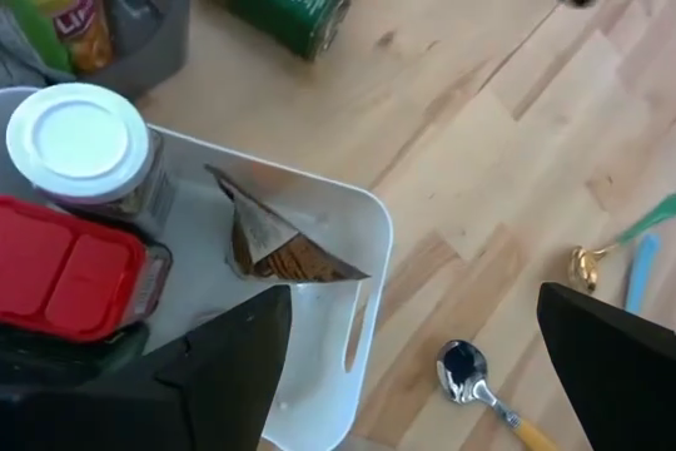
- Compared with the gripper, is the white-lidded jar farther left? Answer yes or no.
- yes
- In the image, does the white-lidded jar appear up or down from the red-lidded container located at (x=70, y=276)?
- up
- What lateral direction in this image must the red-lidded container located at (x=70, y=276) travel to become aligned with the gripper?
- right
